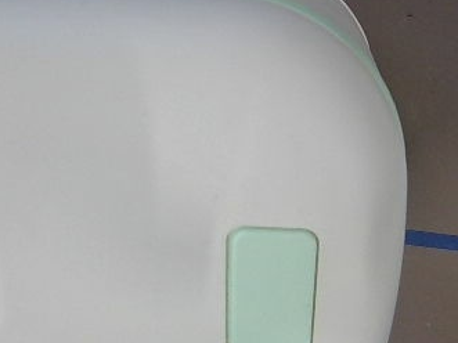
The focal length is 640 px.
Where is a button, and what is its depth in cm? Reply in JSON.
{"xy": [270, 262], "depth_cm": 18.0}
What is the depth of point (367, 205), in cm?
17.9
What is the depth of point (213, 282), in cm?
18.4
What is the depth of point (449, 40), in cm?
33.4
